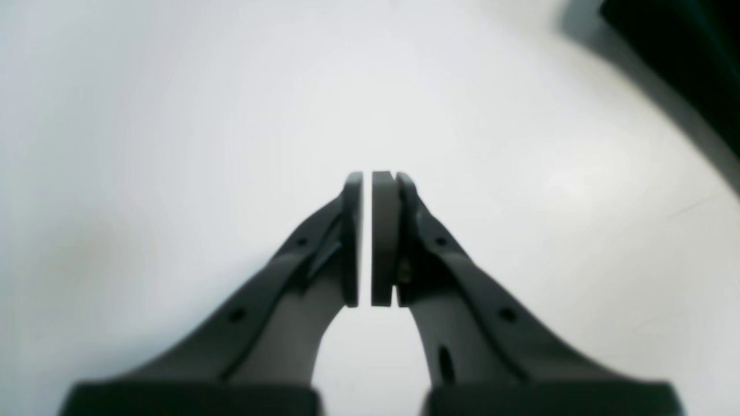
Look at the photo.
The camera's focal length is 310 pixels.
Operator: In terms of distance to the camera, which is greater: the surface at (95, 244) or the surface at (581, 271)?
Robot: the surface at (95, 244)
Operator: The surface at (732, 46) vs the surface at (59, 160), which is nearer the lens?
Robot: the surface at (732, 46)
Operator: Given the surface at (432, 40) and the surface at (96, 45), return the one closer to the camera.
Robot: the surface at (432, 40)
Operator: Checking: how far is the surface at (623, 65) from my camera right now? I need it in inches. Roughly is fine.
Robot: 7 inches
